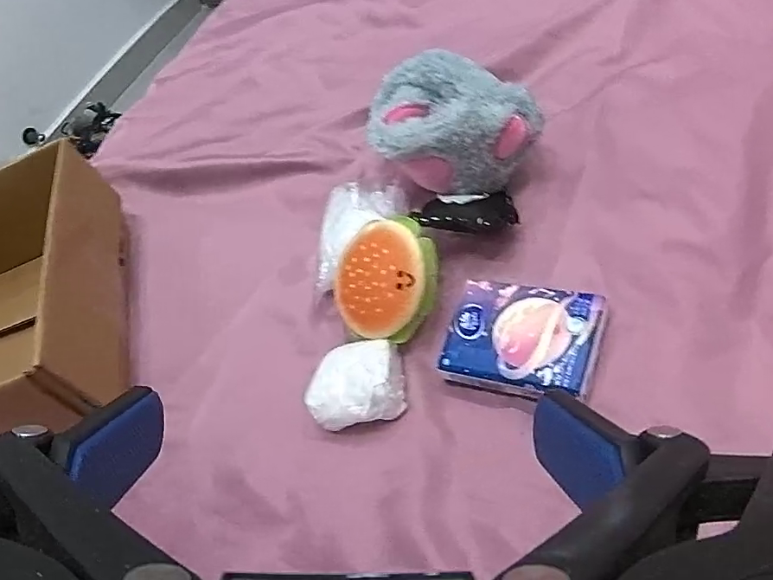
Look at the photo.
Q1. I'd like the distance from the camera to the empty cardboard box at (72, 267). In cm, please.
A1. Maybe 37.8 cm.

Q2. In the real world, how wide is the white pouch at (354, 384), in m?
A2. About 0.051 m.

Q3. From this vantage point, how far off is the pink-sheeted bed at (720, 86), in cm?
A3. That's 36.3 cm.

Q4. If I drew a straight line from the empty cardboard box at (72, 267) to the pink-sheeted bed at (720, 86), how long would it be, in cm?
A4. The distance is about 43.1 cm.

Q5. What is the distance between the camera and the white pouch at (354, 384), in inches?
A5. I'd estimate 12.1 in.

